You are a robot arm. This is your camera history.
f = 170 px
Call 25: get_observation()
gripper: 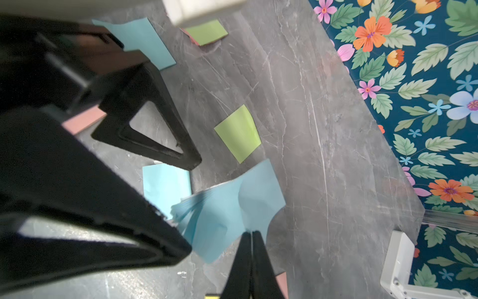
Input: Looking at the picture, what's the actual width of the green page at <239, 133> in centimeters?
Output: 6.9 centimeters
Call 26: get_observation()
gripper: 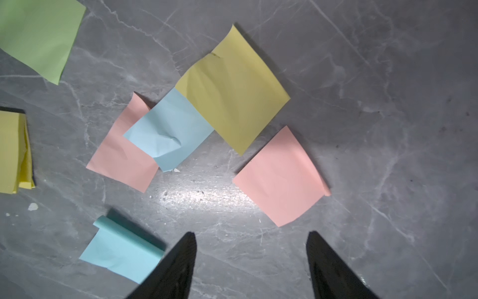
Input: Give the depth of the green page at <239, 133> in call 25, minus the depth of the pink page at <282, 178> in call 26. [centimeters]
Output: 13.6 centimeters
